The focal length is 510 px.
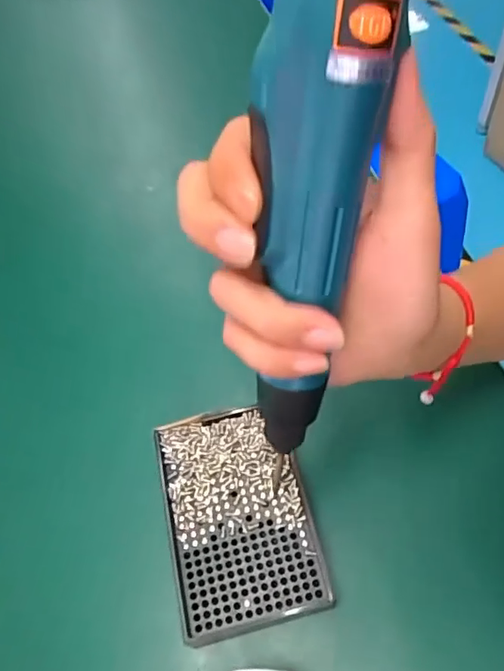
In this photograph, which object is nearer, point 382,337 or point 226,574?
point 382,337

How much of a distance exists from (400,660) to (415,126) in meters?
0.294

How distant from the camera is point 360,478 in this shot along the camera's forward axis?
1.116 feet

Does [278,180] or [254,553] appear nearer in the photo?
[278,180]

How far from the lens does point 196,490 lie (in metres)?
0.330

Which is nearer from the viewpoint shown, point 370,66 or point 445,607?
point 370,66

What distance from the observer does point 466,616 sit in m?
0.302

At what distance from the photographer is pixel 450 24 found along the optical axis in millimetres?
1878

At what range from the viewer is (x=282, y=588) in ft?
0.950

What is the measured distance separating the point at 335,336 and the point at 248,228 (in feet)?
0.168

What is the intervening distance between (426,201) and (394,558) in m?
0.233

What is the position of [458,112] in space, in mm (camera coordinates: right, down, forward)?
(659, -703, 1653)

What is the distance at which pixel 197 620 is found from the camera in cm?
28.6

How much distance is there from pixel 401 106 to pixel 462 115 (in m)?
1.708

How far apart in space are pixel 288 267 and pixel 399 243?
0.143ft

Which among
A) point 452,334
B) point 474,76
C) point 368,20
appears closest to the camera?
point 368,20

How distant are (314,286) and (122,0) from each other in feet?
2.775

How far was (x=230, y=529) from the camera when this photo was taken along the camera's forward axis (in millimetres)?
313

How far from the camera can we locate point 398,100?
17.5 centimetres

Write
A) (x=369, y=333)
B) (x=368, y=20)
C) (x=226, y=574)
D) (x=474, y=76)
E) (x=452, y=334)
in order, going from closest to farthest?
(x=368, y=20)
(x=369, y=333)
(x=452, y=334)
(x=226, y=574)
(x=474, y=76)

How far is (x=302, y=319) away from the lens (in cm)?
19.3

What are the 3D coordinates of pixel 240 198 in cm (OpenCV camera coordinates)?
(-0.3, -4.6, 17.7)

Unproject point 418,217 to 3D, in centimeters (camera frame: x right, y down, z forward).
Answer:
(6.2, -4.4, 19.2)
